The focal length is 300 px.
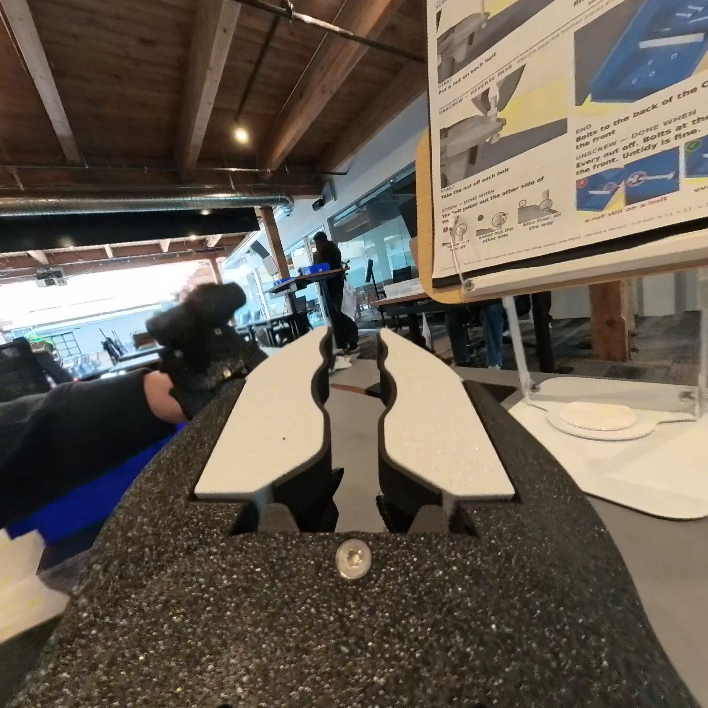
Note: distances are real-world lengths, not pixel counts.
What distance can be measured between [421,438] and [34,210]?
5303 millimetres

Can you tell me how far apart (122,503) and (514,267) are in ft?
1.108

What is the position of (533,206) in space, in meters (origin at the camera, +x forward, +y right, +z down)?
(0.288, 0.174, -0.143)

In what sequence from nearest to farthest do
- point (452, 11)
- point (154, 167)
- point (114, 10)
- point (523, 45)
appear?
point (523, 45) < point (452, 11) < point (114, 10) < point (154, 167)

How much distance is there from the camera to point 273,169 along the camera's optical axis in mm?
4705

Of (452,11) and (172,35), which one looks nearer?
(452,11)

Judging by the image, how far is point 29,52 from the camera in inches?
85.75

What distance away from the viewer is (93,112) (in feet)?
10.406

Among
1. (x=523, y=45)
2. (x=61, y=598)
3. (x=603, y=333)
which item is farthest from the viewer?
(x=603, y=333)

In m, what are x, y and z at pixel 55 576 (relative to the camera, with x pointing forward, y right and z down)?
(0.279, -0.280, 0.209)

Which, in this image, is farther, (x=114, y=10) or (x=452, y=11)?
(x=114, y=10)

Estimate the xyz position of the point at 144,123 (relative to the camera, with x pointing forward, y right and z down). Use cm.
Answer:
(352.5, -248.8, -273.3)

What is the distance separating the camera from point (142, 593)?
0.046 metres

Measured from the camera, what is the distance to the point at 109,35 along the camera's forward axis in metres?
2.513

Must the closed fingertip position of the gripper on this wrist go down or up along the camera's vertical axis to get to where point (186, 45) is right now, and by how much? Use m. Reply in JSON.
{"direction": "up", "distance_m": 2.886}

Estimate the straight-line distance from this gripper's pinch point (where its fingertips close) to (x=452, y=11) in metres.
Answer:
0.446

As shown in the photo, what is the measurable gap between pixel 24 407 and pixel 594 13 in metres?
0.580

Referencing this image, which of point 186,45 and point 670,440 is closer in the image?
point 670,440

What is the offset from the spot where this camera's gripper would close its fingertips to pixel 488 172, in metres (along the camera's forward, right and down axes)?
(0.176, 0.144, -0.185)

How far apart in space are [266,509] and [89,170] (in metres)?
5.453

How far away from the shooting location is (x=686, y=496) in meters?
0.202

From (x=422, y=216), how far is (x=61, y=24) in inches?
153.80

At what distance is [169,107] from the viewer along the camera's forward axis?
342.4 cm

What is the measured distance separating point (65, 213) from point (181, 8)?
8.830ft

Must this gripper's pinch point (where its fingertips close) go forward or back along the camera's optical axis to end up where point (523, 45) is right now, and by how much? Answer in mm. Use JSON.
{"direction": "forward", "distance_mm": 149}

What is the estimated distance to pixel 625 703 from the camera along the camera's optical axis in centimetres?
3.6

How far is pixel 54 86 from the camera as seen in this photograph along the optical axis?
8.142 feet
